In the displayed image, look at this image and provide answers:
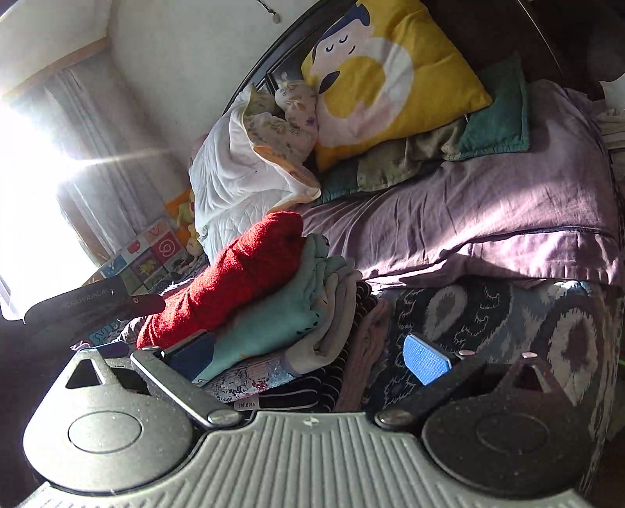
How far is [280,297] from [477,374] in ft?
0.551

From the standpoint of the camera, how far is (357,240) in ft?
1.455

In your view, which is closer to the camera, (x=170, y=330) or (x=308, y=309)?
(x=308, y=309)

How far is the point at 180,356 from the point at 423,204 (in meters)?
0.339

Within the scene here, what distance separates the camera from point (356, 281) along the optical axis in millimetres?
314

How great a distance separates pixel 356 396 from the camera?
0.234 meters

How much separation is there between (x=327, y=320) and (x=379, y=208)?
0.839 ft

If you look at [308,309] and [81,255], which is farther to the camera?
[81,255]

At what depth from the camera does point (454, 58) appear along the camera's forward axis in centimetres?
30.8

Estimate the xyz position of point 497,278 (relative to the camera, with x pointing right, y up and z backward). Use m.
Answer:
(0.190, -0.014, -0.248)

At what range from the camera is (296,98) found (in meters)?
0.497

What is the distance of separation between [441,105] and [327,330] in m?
0.351

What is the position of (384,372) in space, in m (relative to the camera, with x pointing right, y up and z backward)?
(0.071, -0.101, -0.252)

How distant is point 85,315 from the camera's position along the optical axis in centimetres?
15.6

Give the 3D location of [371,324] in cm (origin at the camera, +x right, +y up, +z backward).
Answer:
(6.7, -6.5, -30.3)

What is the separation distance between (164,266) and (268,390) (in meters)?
1.698

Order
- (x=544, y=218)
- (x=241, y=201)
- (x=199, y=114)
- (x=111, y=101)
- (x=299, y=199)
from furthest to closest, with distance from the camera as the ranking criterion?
(x=111, y=101) > (x=199, y=114) > (x=241, y=201) > (x=299, y=199) > (x=544, y=218)

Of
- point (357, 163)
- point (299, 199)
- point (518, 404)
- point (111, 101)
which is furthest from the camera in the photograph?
point (111, 101)

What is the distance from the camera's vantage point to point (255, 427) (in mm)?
53

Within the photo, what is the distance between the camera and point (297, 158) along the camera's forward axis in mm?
525

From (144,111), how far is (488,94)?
6.687ft

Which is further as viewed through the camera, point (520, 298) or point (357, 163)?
point (357, 163)

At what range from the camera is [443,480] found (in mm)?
36
